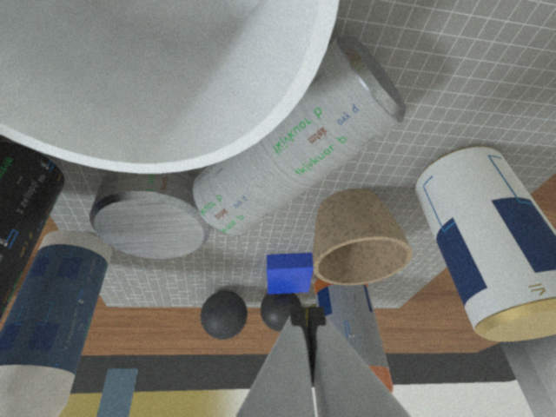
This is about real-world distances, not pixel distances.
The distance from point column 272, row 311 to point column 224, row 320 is 5 centimeters.
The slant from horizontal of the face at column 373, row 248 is 78°.
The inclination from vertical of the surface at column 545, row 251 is 0°.
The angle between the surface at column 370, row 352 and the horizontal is 90°.
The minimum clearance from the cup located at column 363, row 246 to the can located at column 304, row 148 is 5 centimeters.
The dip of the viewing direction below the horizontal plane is 38°.
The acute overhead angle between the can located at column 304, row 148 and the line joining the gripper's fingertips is 47°.
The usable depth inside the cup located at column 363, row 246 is 5 centimeters.
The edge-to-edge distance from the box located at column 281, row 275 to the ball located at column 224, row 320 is 3 centimeters.
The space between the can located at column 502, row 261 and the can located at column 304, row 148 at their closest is 8 centimeters.
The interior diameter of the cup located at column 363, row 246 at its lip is 7 centimeters.
